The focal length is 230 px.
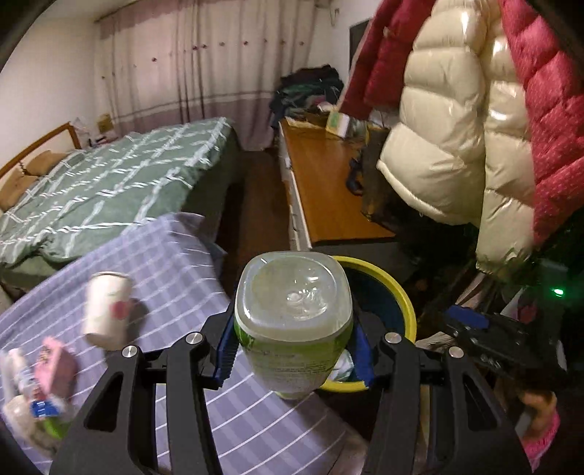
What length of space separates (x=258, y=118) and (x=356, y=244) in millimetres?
2432

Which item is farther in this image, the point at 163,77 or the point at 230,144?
the point at 163,77

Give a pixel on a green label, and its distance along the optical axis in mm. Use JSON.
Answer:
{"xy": [298, 360], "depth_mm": 86}

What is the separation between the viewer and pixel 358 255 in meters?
0.671

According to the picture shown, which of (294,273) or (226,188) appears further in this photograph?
(226,188)

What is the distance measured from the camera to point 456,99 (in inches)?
9.37

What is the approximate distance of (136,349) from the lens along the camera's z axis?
2.45 inches

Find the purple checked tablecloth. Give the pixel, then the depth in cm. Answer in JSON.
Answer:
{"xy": [172, 263], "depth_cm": 29.6}

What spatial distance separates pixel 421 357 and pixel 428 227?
1.314 ft

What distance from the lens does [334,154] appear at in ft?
3.784

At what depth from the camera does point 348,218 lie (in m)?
0.704

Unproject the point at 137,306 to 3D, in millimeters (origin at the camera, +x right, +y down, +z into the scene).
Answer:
(-212, 90, 250)

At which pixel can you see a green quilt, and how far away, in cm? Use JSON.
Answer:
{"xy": [110, 190], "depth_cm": 83.3}

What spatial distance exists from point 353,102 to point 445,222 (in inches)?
14.55

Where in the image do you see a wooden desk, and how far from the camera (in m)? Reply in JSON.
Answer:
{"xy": [325, 183], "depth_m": 0.886}

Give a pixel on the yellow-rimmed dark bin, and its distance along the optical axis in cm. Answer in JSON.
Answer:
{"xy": [396, 300], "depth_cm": 34.8}

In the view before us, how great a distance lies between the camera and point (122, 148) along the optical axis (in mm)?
1386

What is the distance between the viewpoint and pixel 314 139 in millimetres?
1352

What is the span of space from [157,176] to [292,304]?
1.050m

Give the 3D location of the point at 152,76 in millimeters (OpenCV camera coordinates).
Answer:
(-1731, -2064, 1849)

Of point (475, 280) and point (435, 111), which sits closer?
point (435, 111)

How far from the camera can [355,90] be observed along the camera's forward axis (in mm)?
450

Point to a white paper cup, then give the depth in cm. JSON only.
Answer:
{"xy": [106, 311], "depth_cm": 18.5}
